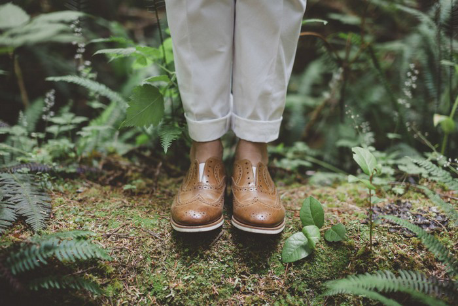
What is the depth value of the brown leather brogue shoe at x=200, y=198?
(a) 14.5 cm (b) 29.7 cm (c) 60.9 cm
(c)
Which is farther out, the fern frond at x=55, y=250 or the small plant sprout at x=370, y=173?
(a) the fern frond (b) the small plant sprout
(b)
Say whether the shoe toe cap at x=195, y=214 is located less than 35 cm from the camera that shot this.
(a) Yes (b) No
(b)
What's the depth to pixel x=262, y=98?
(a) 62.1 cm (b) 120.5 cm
(a)
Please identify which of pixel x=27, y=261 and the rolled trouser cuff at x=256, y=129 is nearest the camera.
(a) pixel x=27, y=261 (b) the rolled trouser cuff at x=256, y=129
(a)
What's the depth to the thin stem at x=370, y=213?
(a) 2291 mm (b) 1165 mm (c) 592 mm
(c)
